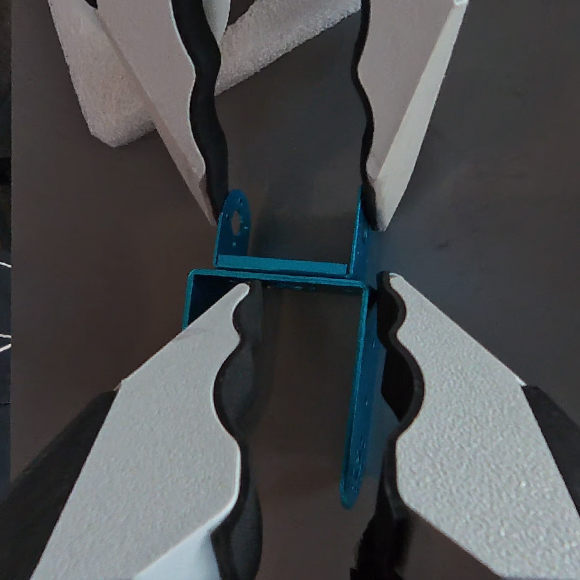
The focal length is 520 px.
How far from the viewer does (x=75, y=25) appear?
203 mm

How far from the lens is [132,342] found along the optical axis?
191 millimetres

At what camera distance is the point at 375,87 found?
0.124 metres

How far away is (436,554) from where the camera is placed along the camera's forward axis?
2.52 inches

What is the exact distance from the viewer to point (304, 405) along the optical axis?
0.544 feet

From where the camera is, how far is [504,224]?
5.95 inches

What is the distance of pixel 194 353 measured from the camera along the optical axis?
0.104 metres

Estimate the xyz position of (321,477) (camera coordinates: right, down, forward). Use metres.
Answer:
(0.010, 0.061, 0.161)

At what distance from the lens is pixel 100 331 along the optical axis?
19.7cm

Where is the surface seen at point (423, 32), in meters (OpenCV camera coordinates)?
(0.030, -0.055, 0.116)

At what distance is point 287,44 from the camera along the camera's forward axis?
0.592 ft
